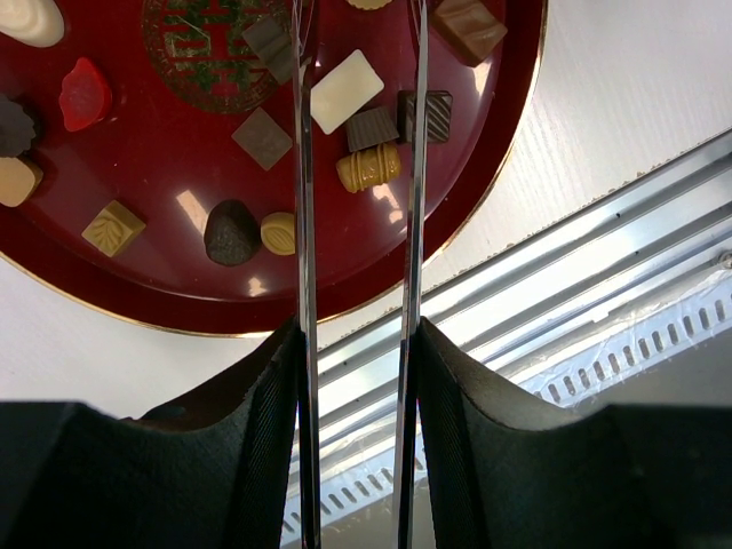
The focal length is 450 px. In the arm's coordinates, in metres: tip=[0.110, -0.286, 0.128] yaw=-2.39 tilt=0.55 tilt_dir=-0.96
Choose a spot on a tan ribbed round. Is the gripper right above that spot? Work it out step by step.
Tan ribbed round: at (278, 225)
Where the gripper would land: (341, 243)
Gap right in the picture ≈ -0.034 m
Gap up in the picture ≈ 0.014 m
Picture right, in the arm's axes = (cos(yaw), sin(yaw)) = (cos(-2.39), sin(-2.39)) = (-0.731, -0.683)
Picture up, in the arm's axes = (-sin(yaw), cos(yaw)) = (0.683, -0.731)
Move = gap right × picture right + gap up × picture up = -0.034 × (-0.731, -0.683) + 0.014 × (0.683, -0.731) = (0.034, 0.013) m
Target = tip + move = (0.110, -0.286) + (0.034, 0.013) = (0.144, -0.273) m
Length of the move = √(0.034² + 0.013²) = 0.036 m
Lined up (within 0.02 m)? 0.036 ≥ 0.02, so no
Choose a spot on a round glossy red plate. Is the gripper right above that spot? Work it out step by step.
Round glossy red plate: at (164, 157)
Where the gripper would land: (341, 243)
Gap right in the picture ≈ -0.091 m
Gap up in the picture ≈ 0.049 m
Picture right, in the arm's axes = (cos(yaw), sin(yaw)) = (cos(-2.39), sin(-2.39)) = (-0.731, -0.683)
Picture up, in the arm's axes = (-sin(yaw), cos(yaw)) = (0.683, -0.731)
Move = gap right × picture right + gap up × picture up = -0.091 × (-0.731, -0.683) + 0.049 × (0.683, -0.731) = (0.100, 0.026) m
Target = tip + move = (0.110, -0.286) + (0.100, 0.026) = (0.210, -0.260) m
Length of the move = √(0.100² + 0.026²) = 0.103 m
Lined up (within 0.02 m)? 0.103 ≥ 0.02, so no
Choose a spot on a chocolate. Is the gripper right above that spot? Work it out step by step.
Chocolate: at (469, 28)
Where the gripper would land: (341, 243)
Gap right in the picture ≈ 0.060 m
Gap up in the picture ≈ 0.108 m
Picture right, in the arm's axes = (cos(yaw), sin(yaw)) = (cos(-2.39), sin(-2.39)) = (-0.731, -0.683)
Picture up, in the arm's axes = (-sin(yaw), cos(yaw)) = (0.683, -0.731)
Move = gap right × picture right + gap up × picture up = 0.060 × (-0.731, -0.683) + 0.108 × (0.683, -0.731) = (0.030, -0.120) m
Target = tip + move = (0.110, -0.286) + (0.030, -0.120) = (0.140, -0.406) m
Length of the move = √(0.030² + (-0.120)²) = 0.124 m
Lined up (within 0.02 m)? 0.124 ≥ 0.02, so no
